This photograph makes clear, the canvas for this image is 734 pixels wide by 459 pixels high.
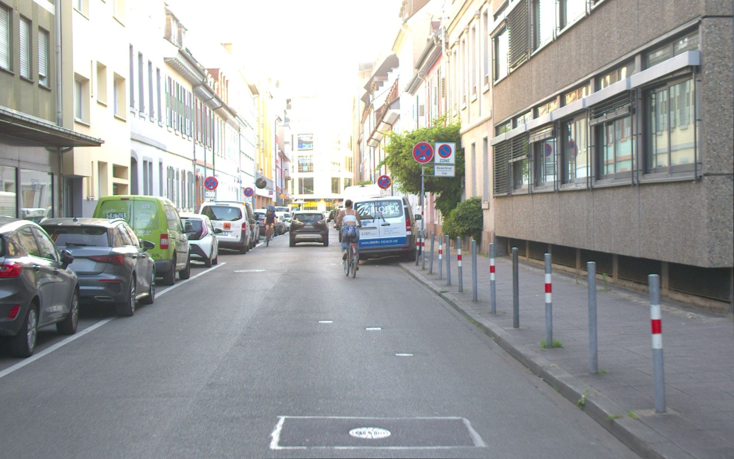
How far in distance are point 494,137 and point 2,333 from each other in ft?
90.9

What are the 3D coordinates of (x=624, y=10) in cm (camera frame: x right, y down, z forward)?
(421, -344, 2119)

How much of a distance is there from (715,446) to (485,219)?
104 feet

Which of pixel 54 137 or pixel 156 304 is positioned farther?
pixel 54 137

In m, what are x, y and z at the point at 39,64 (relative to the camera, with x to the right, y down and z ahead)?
(-7.54, -3.70, 30.46)

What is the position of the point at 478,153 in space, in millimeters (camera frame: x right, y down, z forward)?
(3853, -2380, 44131)

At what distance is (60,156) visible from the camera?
33.4 metres

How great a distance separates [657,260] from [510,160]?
17.2 m

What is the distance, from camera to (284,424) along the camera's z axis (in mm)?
9509

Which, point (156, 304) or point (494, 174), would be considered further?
point (494, 174)

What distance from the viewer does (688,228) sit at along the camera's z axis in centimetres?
1743

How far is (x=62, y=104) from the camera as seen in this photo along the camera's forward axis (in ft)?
106

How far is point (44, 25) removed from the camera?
3053 centimetres

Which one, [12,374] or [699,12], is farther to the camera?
[699,12]

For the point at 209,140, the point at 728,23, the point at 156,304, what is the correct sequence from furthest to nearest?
the point at 209,140, the point at 156,304, the point at 728,23

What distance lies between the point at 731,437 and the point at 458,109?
42.3m

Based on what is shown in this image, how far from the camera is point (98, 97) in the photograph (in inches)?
1410

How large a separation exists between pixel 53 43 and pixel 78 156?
10.1ft

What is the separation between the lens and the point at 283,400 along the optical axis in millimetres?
10778

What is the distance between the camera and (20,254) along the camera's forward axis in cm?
1382

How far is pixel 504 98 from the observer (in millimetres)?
37258

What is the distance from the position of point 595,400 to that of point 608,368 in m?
1.19

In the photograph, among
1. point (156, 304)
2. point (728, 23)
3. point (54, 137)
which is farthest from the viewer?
point (54, 137)
